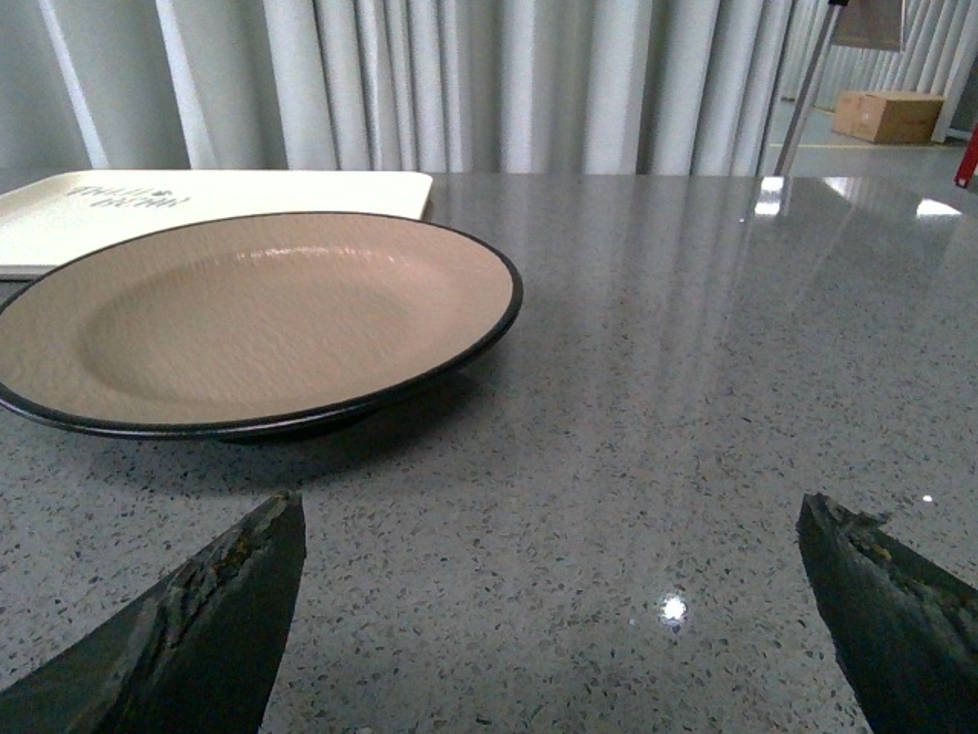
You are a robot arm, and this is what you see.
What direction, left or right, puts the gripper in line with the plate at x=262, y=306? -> left
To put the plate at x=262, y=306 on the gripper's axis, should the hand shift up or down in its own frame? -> down
